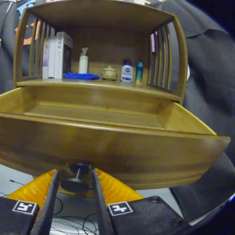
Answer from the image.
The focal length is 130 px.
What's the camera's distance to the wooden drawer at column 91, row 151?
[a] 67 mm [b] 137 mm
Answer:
b
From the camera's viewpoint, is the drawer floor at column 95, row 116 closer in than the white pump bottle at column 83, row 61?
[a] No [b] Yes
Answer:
b
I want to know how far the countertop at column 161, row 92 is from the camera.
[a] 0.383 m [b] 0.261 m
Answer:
a
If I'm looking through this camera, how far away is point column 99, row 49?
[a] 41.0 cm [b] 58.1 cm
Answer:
b
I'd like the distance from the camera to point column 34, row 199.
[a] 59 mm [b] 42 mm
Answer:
a
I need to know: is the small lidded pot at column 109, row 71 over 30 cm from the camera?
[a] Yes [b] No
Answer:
a
